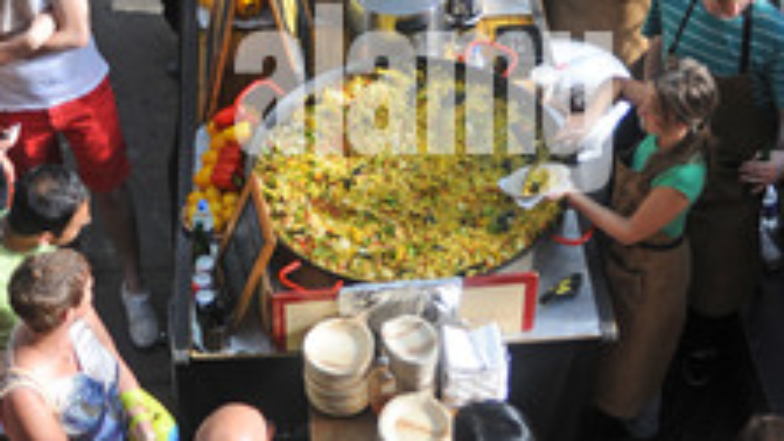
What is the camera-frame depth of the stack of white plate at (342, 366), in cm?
490.2
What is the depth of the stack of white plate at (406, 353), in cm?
491.8
